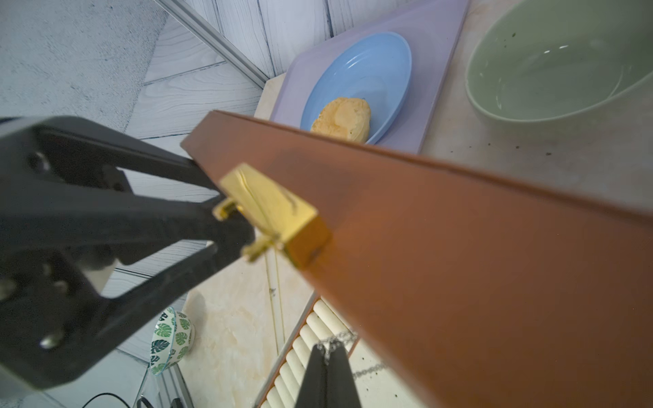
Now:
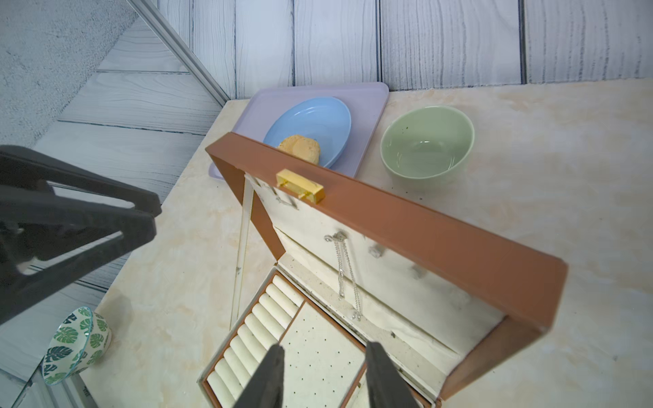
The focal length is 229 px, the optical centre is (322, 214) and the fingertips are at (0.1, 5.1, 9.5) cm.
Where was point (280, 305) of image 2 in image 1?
[331, 330]
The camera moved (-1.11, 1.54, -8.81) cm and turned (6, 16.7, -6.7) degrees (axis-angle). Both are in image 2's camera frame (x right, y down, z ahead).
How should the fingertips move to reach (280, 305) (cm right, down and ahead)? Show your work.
Match in image 1: (331, 330)
Lens distortion: small
With the camera's turn undone = (331, 330) rotated by (-6, -16.7, 6.7) degrees = (245, 364)
Shift in y = 364 - 305 = 59 px
Pixels from centre = 364 - 214 = 150 px
Depth = (focal length · move down - pixels from centre · move ahead) / shift = (229 · 1.54 - 150 · (-8.81)) / 59 = (352.66 - (-1321.5)) / 59 = 1674.16 / 59 = 28.4 cm
Right of the camera ≈ -5.3 cm
Down from the camera ≈ 10.4 cm
Offset = (right, down, depth) - fingertips = (-5.3, 10.4, 28.4) - (0.1, 5.1, 9.5) = (-5.4, 5.3, 18.9) cm
If I closed now, would that point be between the fingertips? no
